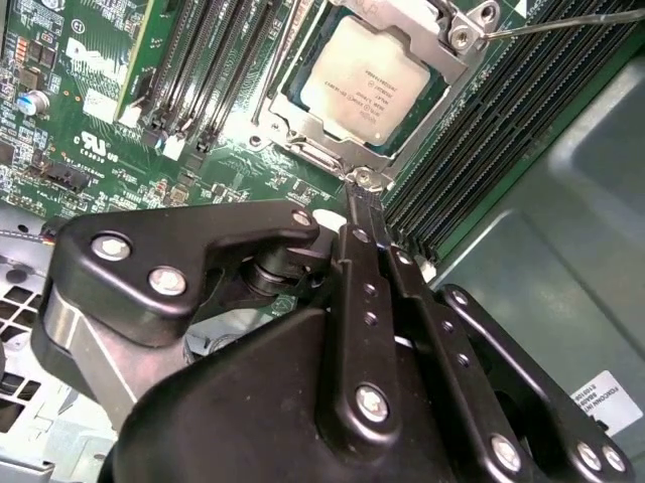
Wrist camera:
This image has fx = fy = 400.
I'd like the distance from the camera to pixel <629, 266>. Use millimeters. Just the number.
131
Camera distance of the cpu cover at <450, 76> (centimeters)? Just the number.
15.6
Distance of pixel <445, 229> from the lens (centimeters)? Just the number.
20.8
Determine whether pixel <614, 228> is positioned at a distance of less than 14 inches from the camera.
Yes
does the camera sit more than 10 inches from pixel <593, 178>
No
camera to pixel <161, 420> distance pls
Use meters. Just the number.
0.053
